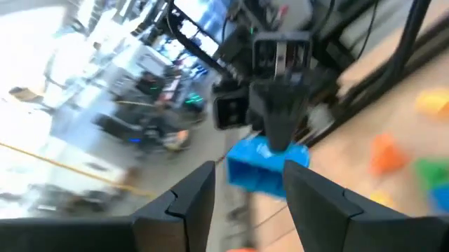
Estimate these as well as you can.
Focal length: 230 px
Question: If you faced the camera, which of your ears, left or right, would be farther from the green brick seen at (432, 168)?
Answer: Right.

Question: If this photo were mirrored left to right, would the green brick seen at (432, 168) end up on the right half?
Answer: No.

